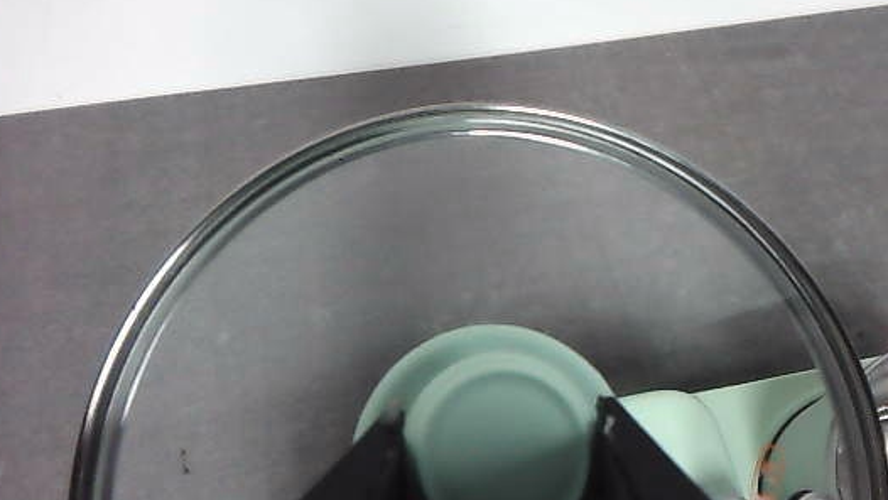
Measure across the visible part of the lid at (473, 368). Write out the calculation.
Real size ~ 15.3 cm
Edge pixels: (100, 376), (854, 361)
Apparent size = sqrt((854 - 100)**2 + (376 - 361)**2) = 754 px
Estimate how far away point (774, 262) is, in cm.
16.8
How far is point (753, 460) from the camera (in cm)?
43.7
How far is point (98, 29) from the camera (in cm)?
52.8
